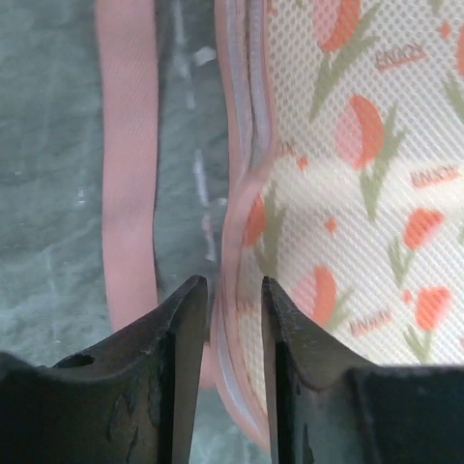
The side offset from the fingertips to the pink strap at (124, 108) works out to 4.3 centimetres to the left.
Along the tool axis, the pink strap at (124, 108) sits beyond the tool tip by 5.8 centimetres.
